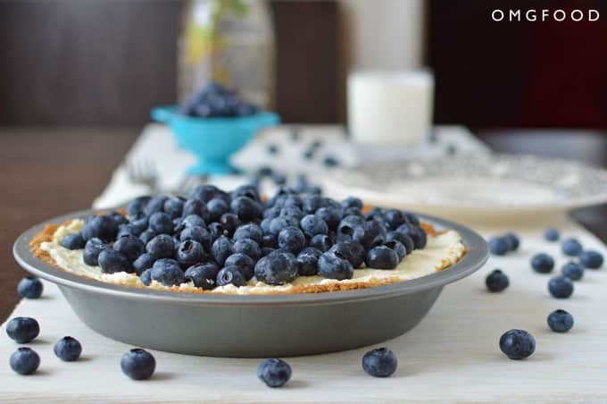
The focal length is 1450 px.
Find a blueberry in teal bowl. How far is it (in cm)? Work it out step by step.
Position in the image: (214, 127)
Opposite edges: (154, 120), (279, 121)
Size in pixels = √((279 - 154)² + (121 - 120)²) = 125 px
Actual size ≈ 11.1 cm
Depth = focal length · actual size / size in pixels = 1450 · 11.1 / 125 = 128.8 cm
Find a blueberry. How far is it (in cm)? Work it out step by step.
Position in the image: (277, 268)
Opposite edges: (255, 272), (297, 265)
Size in pixels = √((297 - 255)² + (272 - 265)²) = 43 px
Actual size ≈ 2.1 cm
Depth = focal length · actual size / size in pixels = 1450 · 2.1 / 43 = 70.8 cm
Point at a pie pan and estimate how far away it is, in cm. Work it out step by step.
Position in the image: (253, 314)
Opposite edges: (24, 267), (485, 260)
Size in pixels = √((485 - 24)² + (267 - 260)²) = 461 px
Actual size ≈ 22.4 cm
Depth = focal length · actual size / size in pixels = 1450 · 22.4 / 461 = 70.5 cm
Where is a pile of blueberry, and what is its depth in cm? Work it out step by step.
Position in the image: (245, 239)
Opposite edges: (61, 241), (425, 236)
Size in pixels = √((425 - 61)² + (241 - 236)²) = 364 px
Actual size ≈ 19.1 cm
Depth = focal length · actual size / size in pixels = 1450 · 19.1 / 364 = 76.1 cm
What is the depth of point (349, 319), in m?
0.708
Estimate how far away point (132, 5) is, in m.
2.006
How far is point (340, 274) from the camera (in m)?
0.719
